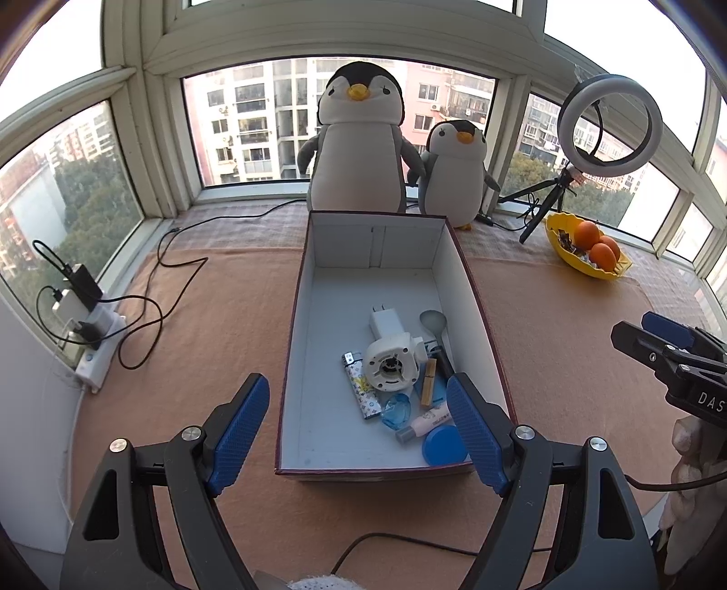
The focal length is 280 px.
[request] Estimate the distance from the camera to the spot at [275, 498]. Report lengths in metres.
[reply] 0.221
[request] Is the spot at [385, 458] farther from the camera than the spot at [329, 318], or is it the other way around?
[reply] spot at [329, 318]
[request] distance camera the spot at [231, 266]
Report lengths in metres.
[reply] 0.424
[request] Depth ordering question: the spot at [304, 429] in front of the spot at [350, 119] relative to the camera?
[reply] Yes
